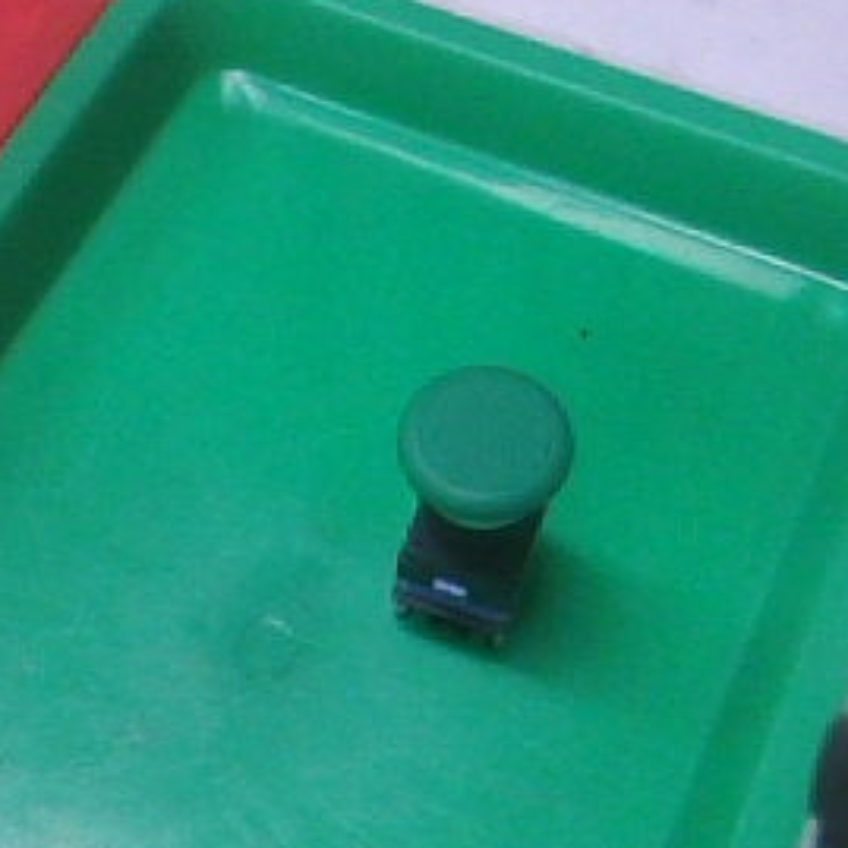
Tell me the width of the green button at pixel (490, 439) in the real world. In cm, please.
I'd estimate 3.7 cm.
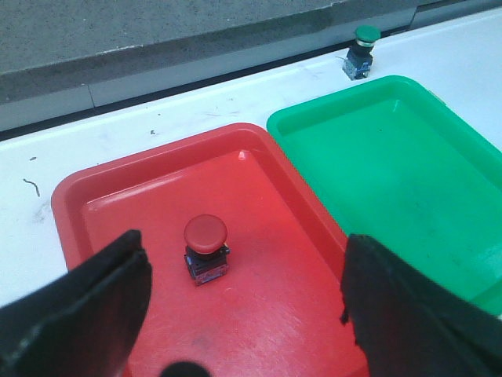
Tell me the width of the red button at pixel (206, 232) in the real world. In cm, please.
I'd estimate 3.7 cm.
